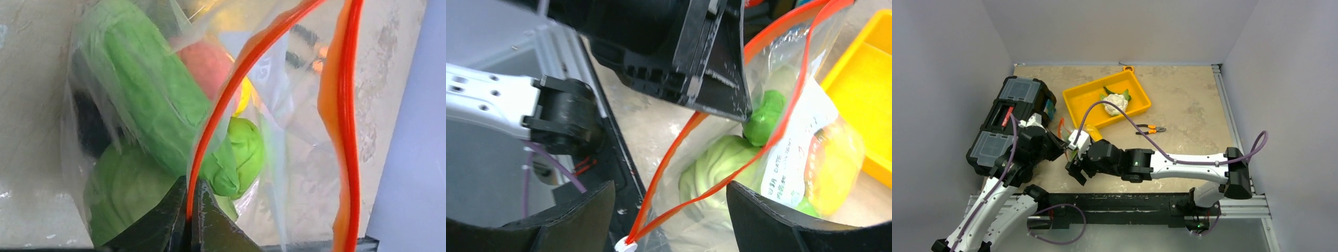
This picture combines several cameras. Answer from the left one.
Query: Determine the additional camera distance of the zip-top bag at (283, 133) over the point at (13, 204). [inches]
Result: around 8.9 inches
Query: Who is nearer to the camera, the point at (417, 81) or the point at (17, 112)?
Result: the point at (17, 112)
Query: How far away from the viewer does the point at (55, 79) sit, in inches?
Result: around 10.8 inches
